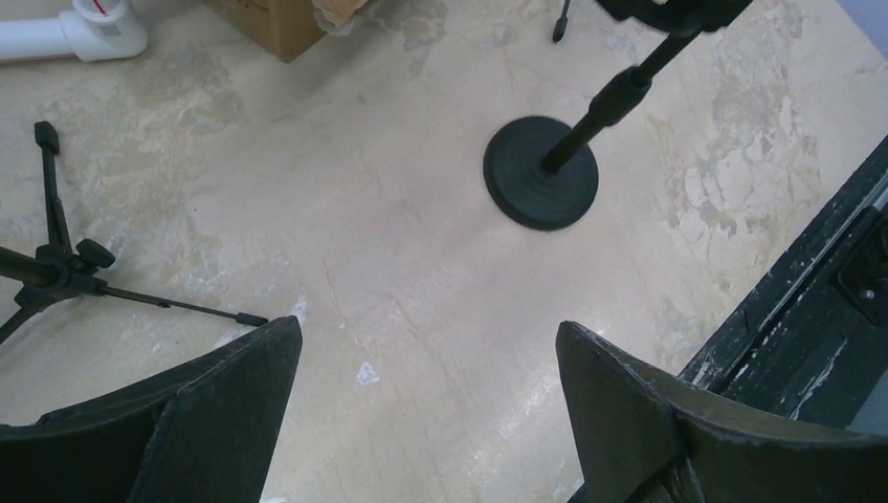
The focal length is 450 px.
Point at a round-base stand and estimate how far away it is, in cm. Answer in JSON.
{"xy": [540, 198], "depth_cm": 40.3}
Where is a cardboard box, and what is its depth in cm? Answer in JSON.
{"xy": [275, 21], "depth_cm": 34.0}
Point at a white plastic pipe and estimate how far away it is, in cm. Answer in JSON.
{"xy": [93, 36], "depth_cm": 32.2}
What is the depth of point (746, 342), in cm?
43.5
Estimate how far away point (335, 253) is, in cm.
36.0
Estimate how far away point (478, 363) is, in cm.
36.7
